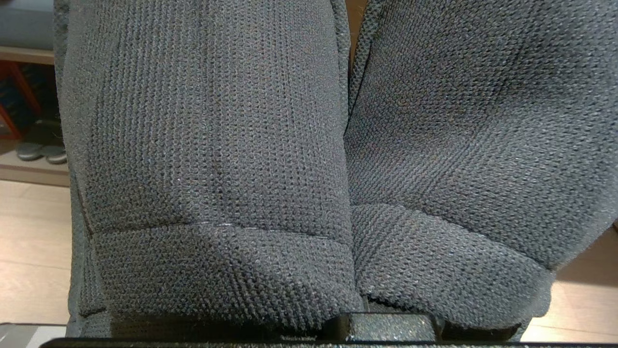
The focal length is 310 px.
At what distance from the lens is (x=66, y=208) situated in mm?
876

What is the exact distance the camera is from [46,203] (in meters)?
0.89

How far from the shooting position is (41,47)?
0.65 m

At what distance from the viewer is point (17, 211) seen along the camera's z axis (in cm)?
86.3

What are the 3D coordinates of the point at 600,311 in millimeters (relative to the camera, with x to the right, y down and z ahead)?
(698, 329, 739)

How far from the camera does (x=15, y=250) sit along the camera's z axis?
78.8cm

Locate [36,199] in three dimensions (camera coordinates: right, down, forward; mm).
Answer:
(-796, 73, 894)

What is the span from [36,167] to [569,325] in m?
1.48

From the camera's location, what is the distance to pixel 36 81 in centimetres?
99.9

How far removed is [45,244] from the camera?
80.2 centimetres

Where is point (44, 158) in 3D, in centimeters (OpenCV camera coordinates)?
(-78.3, -4.7, 90.6)

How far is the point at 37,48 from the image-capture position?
2.123 feet

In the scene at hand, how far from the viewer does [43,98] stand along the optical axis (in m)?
1.02
